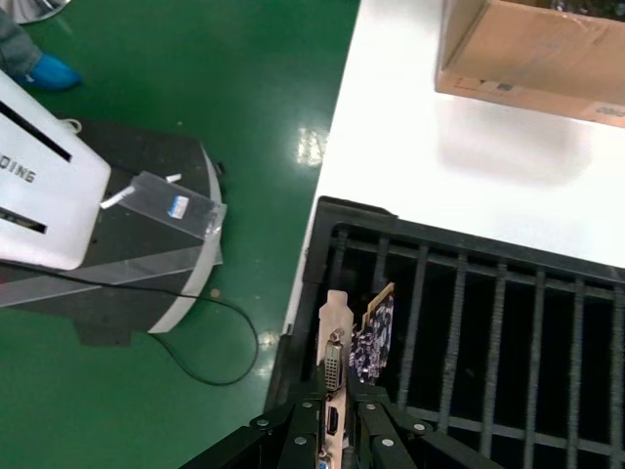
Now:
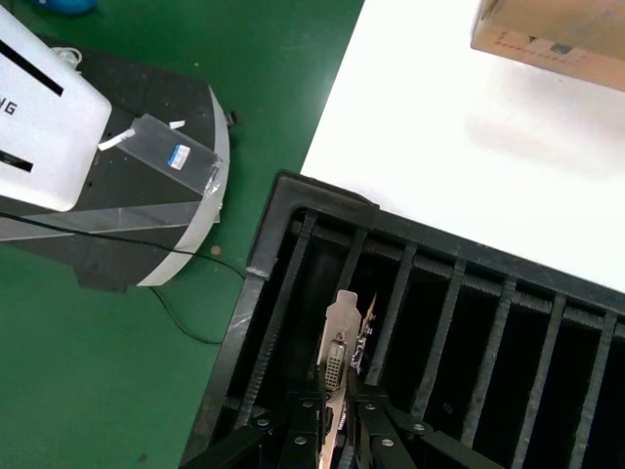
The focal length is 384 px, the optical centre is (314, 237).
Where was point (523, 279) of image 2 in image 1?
[511, 259]
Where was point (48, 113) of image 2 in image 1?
[57, 178]
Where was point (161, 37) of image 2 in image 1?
[144, 102]
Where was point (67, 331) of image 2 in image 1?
[72, 393]
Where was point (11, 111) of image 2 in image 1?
[30, 180]
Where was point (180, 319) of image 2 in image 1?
[186, 364]
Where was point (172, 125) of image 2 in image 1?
[169, 179]
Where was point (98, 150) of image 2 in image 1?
[100, 209]
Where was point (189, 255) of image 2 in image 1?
[194, 299]
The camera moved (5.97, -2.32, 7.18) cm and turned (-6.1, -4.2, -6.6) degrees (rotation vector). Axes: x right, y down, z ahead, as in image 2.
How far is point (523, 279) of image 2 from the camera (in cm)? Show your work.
Same point in image 1: (511, 259)
Lens distortion: small
Corrected for the turn = (511, 259) rotated by (6.1, 4.2, 6.6) degrees = (545, 243)
Disparity in y = 243 - 279 = -36 px
Pixels from centre = 243 - 237 = 6 px
Depth = (focal length * move down - pixels from centre * move ahead) / disparity = (384 * (-2.32) - 6 * 7.18) / (-36) = (-890.88 - 43.08) / (-36) = -933.96 / (-36) = 25.9 cm
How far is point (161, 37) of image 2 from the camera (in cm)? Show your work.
Same point in image 1: (144, 102)
Lens distortion: small
Corrected for the turn = (144, 102) rotated by (6.1, 4.2, 6.6) degrees = (189, 41)
Disparity in x = 189 - 161 = 28 px
Pixels from centre = 189 - 314 = -125 px
Depth = (focal length * move right - pixels from centre * move ahead) / disparity = (384 * 5.97 - (-125) * 7.18) / 28 = (2292.48 - (-897.5)) / 28 = 3189.98 / 28 = 113.9 cm
